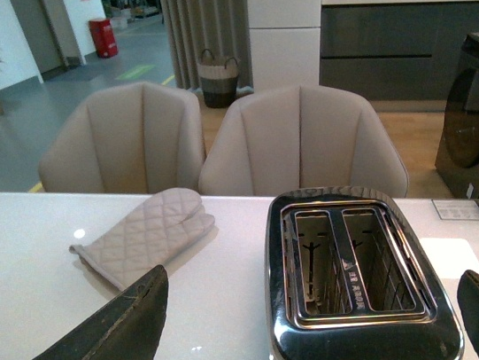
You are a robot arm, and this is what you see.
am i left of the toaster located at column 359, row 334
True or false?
true
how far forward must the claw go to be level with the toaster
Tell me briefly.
10.5 cm ahead.
